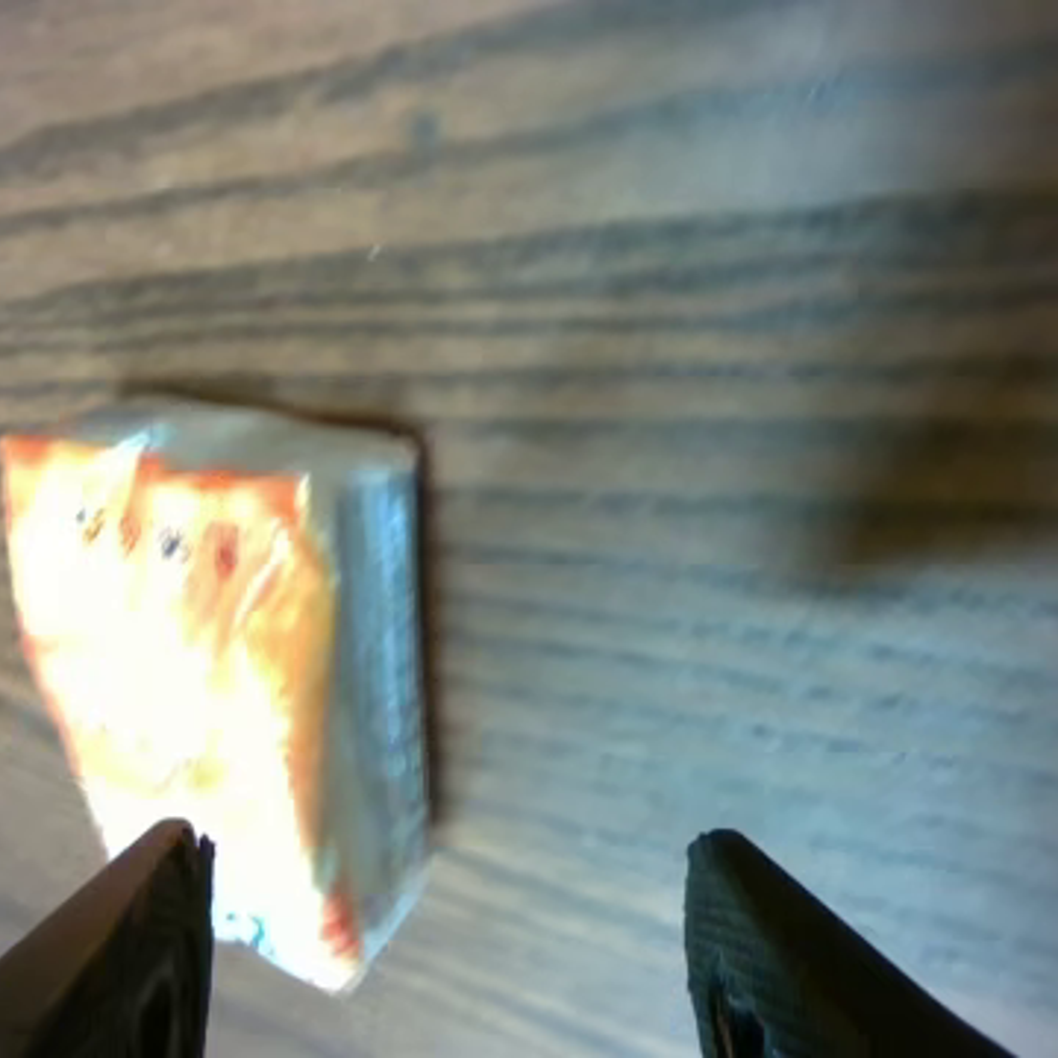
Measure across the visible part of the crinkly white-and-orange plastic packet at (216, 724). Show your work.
Physical size ≈ 7.7 cm
Edges: (206, 405), (224, 939)
Apparent size = √((224 - 206)² + (939 - 405)²) = 534 px
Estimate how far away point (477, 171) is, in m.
0.107
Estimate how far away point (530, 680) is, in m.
0.133
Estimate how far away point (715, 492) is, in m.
0.111
